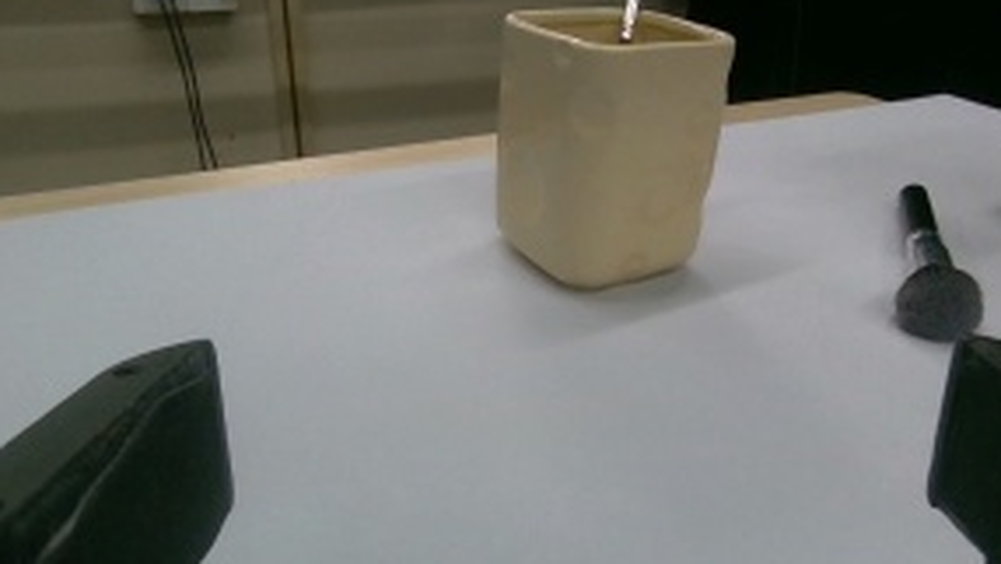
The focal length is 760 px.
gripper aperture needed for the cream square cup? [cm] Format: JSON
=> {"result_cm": 9.5}
